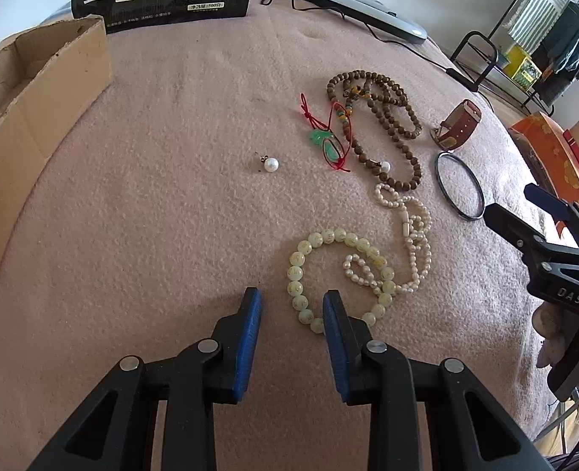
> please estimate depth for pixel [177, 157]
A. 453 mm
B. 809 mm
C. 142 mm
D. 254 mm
C
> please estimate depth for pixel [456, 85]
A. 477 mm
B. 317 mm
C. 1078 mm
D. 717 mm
B
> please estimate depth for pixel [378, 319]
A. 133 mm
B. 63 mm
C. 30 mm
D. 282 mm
A
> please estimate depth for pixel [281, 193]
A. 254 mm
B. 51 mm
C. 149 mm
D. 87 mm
C
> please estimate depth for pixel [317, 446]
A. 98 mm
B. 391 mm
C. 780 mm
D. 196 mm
A
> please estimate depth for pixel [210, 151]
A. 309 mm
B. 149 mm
B
